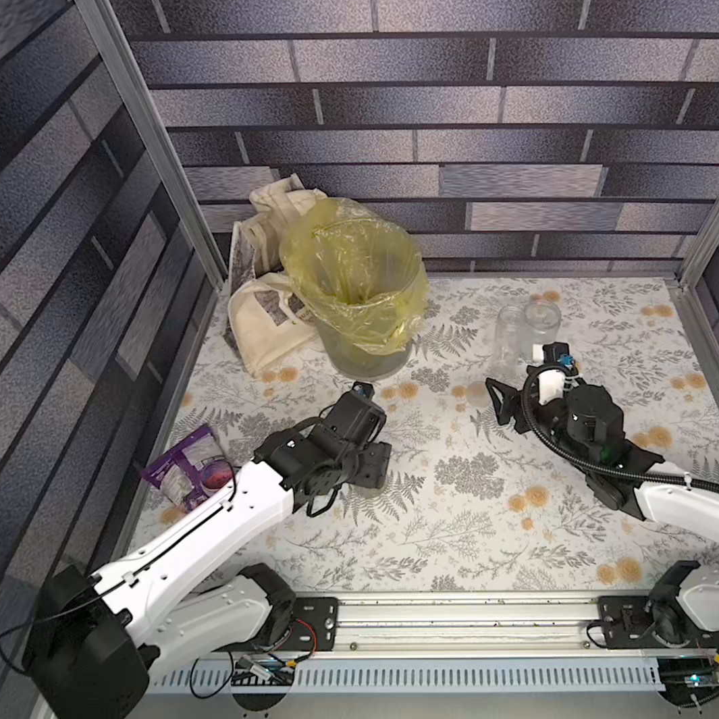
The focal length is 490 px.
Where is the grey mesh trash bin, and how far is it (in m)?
(348, 358), 1.031 m
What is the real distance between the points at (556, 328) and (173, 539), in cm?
75.1
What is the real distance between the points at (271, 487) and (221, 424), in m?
0.520
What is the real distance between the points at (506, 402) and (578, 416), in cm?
12.5
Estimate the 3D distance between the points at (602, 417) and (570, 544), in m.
0.337
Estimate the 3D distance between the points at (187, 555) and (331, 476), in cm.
17.1
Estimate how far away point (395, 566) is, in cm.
81.3
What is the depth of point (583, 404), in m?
0.637
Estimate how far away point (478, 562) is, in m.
0.815
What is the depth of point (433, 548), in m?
0.831
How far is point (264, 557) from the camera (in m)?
0.823
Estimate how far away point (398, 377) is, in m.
1.048
